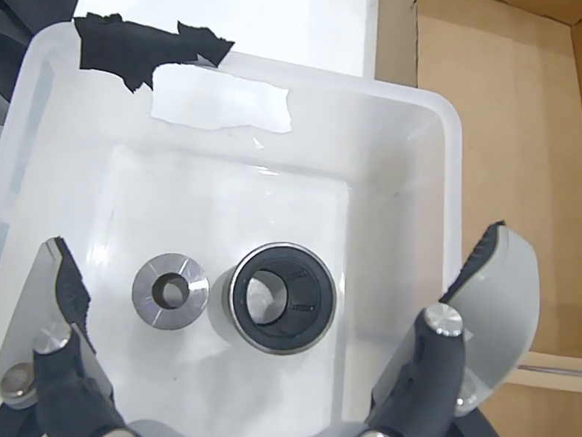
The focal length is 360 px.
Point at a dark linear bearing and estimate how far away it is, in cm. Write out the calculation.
Pixel: (307, 315)
Edges: (258, 248), (305, 348)
Apparent size = √((305 - 258)² + (348 - 248)²) = 110 px
Real size ≈ 5.0 cm
Distance from the camera = focal length × real size / apparent size = 360 × 5.0 / 110 = 16.4 cm
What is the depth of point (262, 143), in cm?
22.1
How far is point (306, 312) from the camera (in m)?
0.18
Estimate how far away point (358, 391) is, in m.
0.21
